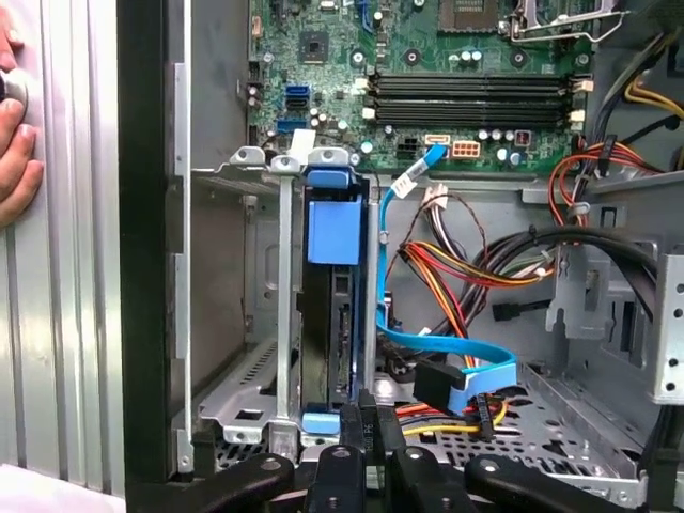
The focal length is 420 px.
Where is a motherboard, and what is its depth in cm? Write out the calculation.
Location: (390, 79)
Edge pixels: (247, 85), (590, 87)
Size in pixels = √((590 − 247)² + (87 − 85)²) = 343 px
Physical size ≈ 23.4 cm
Distance = focal length × physical size / size in pixels = 420 × 23.4 / 343 = 28.7 cm
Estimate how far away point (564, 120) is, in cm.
28.8
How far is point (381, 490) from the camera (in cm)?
11.7
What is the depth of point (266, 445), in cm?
18.9
